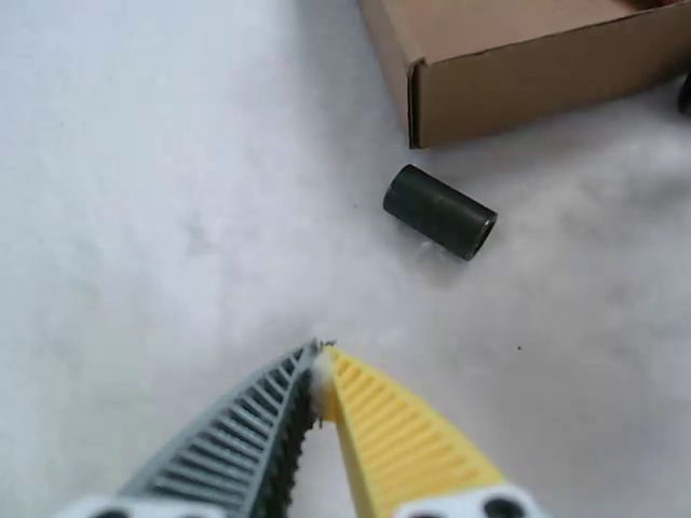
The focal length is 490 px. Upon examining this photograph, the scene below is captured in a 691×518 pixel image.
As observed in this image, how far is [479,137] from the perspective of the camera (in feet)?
0.619

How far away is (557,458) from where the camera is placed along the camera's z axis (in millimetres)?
145

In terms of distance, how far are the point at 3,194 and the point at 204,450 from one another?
19.4cm

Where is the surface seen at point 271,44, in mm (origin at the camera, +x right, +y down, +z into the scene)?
(-35, -99, 226)

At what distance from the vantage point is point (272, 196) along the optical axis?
0.643ft

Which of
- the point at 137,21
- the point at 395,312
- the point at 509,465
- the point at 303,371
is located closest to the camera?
the point at 303,371

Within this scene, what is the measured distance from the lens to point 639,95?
0.183 metres

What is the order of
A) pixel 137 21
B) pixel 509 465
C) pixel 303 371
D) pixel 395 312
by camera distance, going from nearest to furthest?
pixel 303 371
pixel 509 465
pixel 395 312
pixel 137 21

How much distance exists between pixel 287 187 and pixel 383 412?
0.115 m

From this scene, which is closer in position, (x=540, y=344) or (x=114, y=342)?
(x=540, y=344)

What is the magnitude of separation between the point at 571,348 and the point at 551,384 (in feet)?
0.045

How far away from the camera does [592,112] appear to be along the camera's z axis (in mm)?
184

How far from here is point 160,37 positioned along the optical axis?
24.1 centimetres

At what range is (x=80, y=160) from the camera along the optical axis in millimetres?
221

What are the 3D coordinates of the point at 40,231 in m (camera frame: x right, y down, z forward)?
(-0.132, -0.012, 0.210)

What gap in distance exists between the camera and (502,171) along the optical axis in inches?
7.16

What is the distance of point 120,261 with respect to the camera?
0.647ft

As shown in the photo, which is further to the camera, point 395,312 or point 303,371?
point 395,312

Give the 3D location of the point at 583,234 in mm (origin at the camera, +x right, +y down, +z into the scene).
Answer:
(81, -8, 168)

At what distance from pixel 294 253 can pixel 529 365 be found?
0.091 m

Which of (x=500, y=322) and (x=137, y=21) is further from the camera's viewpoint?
(x=137, y=21)

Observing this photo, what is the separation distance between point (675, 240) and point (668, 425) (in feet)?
0.197

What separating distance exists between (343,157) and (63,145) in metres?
0.134
